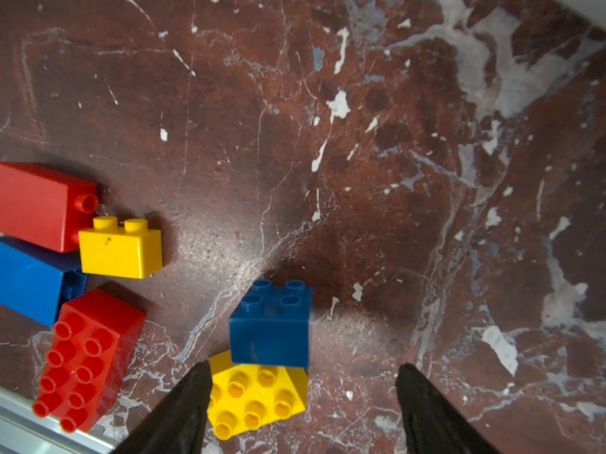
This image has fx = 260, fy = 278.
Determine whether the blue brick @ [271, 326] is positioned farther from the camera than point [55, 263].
No.
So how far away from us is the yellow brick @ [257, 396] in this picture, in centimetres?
The camera sees the yellow brick @ [257, 396] at a depth of 12.0 cm.
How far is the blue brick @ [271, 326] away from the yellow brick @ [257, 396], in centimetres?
The distance from the blue brick @ [271, 326] to the yellow brick @ [257, 396] is 4.4 cm.
